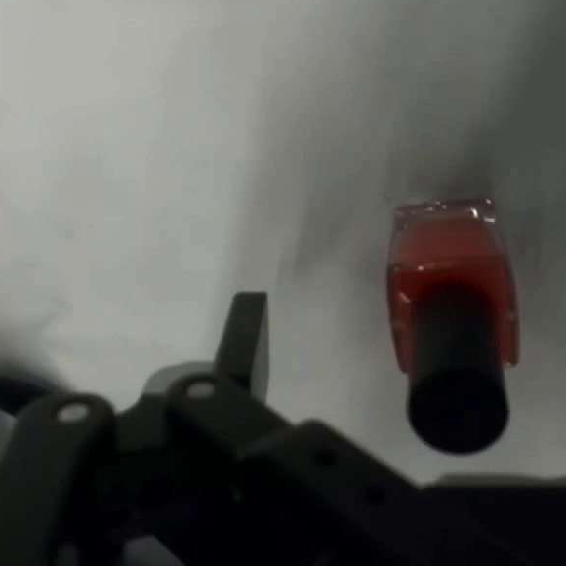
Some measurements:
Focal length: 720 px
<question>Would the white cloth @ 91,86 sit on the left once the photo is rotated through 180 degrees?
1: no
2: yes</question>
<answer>1</answer>
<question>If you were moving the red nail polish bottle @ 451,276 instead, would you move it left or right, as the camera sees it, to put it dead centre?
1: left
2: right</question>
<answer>1</answer>
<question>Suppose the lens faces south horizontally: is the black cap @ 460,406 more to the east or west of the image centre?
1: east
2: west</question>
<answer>2</answer>
